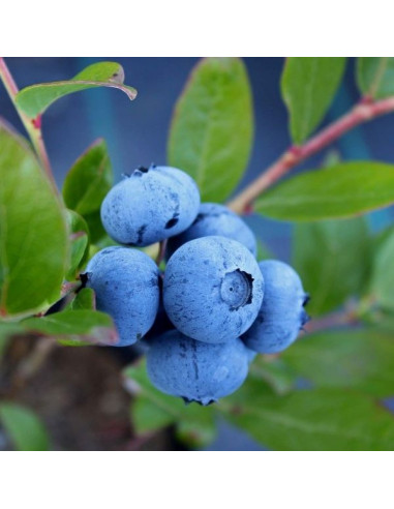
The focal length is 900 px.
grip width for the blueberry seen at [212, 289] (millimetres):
16
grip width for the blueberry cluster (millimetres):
35
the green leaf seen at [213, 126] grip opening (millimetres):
17
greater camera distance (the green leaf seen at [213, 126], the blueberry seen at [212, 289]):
green leaf
